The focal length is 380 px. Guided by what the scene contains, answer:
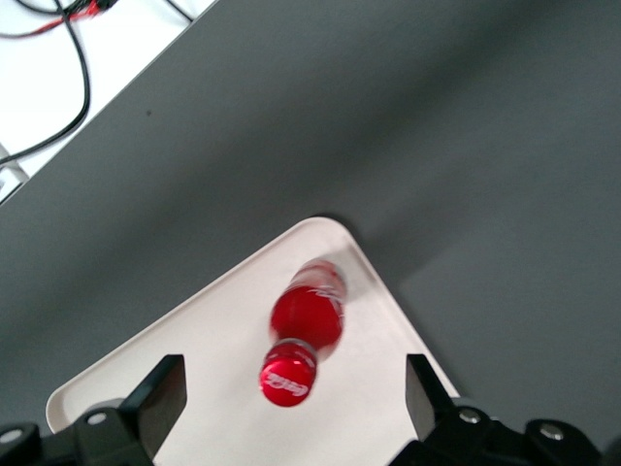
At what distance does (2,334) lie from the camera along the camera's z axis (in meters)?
0.382

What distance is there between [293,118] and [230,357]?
0.235 meters

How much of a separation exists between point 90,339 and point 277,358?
28.3 cm

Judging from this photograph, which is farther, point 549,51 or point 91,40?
point 91,40

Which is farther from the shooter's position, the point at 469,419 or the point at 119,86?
the point at 119,86

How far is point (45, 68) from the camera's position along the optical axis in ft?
1.173

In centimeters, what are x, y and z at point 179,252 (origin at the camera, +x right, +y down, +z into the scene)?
(-13.1, 1.9, 35.9)

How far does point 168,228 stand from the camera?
357 millimetres

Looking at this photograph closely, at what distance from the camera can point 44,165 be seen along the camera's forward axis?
0.361 m

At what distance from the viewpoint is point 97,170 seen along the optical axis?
0.357 meters

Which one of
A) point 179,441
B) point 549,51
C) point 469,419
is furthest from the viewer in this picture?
point 179,441

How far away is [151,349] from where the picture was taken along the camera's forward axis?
1.216 ft

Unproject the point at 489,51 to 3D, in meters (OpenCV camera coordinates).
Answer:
(0.150, -0.156, 0.319)

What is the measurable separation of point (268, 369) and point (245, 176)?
8.00 inches

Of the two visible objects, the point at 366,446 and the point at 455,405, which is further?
the point at 366,446

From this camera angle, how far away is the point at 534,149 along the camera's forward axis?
32.3cm

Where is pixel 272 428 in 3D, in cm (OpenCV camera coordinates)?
(-4.2, 19.3, 36.7)

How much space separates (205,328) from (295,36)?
284 millimetres

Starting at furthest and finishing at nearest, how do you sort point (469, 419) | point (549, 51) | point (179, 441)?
point (179, 441) → point (549, 51) → point (469, 419)

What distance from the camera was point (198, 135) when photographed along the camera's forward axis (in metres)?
0.346

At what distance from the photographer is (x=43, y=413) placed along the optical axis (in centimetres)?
38.8

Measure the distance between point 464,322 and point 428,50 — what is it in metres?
0.245

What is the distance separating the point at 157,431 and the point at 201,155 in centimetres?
27.4
